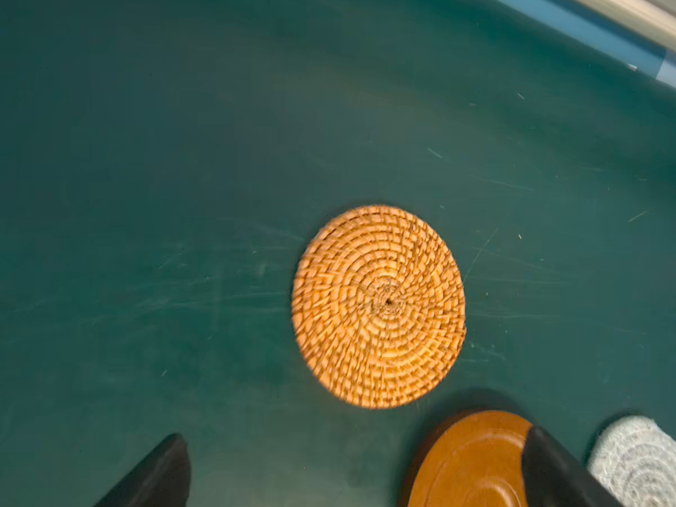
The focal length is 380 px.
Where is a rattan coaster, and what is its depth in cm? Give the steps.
Pixel: (377, 285)
Opposite edges: (292, 306), (464, 306)
Size in pixels = 464 − 292 = 172 px
Real size ≈ 10.4 cm
Depth = focal length × real size / size in pixels = 380 × 10.4 / 172 = 23.0 cm
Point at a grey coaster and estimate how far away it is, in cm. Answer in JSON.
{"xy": [641, 466], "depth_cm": 25.2}
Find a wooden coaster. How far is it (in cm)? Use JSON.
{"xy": [464, 492], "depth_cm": 20.6}
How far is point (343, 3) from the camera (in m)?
0.248
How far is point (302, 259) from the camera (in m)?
0.207
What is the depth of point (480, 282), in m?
0.242
